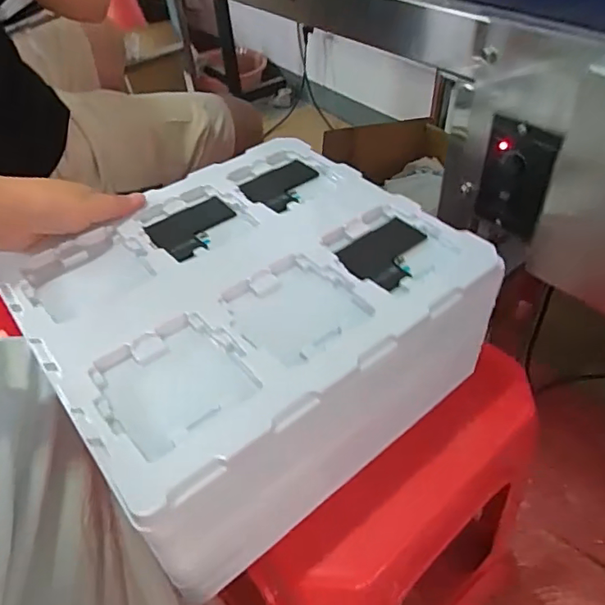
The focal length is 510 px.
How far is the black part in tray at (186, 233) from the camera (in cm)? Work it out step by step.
Opposite edges: (157, 247), (233, 210)
True size ≈ 7.5 cm
Size in the image = sqrt((233 - 157)^2 + (247 - 210)^2) = 85 px
Distance = focal length * true size / size in the image = 510 * 7.5 / 85 = 45.0 cm
